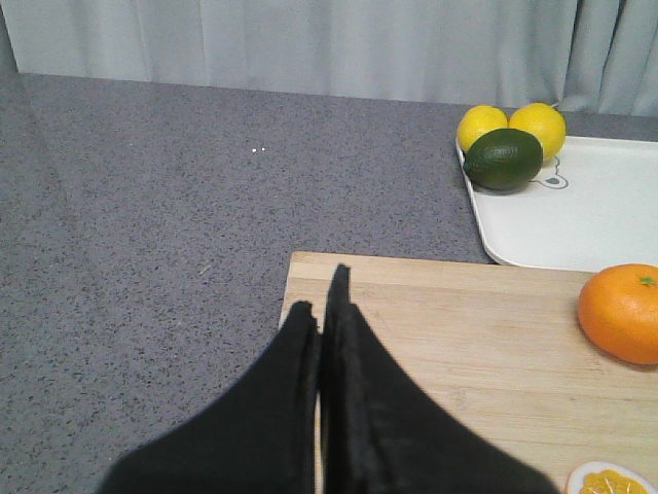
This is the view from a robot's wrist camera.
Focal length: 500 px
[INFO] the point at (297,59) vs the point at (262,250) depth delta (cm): 26.0
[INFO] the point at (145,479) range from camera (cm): 5.1
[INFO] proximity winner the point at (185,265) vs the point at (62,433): point at (62,433)
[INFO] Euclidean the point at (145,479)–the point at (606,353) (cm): 40.1
